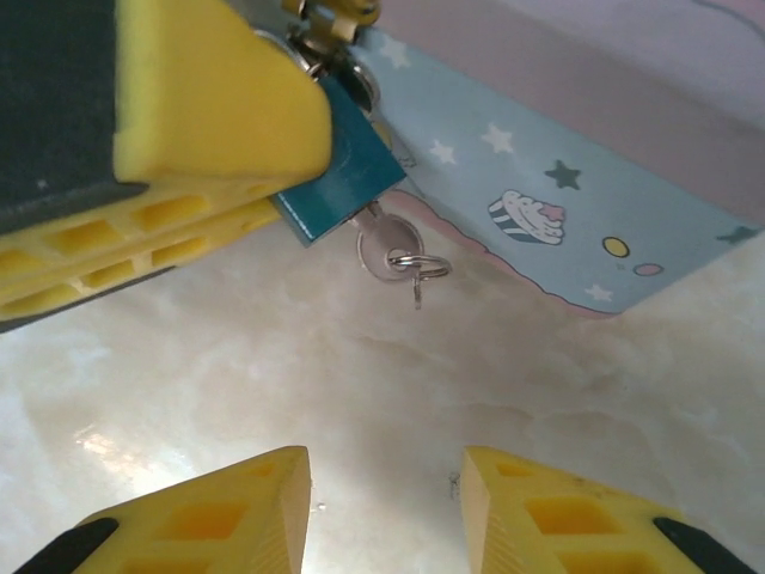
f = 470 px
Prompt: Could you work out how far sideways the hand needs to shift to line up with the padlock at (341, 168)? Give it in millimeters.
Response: left: 8

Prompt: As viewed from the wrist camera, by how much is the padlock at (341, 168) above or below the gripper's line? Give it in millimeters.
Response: up: 55

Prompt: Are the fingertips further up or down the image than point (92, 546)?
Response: up

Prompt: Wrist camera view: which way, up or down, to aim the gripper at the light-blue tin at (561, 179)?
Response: up

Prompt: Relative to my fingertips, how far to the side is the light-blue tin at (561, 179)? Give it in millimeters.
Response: right: 32

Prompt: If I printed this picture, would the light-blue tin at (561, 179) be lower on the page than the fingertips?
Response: no

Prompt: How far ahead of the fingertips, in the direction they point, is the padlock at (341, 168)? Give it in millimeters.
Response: 19

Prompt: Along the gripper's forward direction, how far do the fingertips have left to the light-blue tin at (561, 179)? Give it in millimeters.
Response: 17

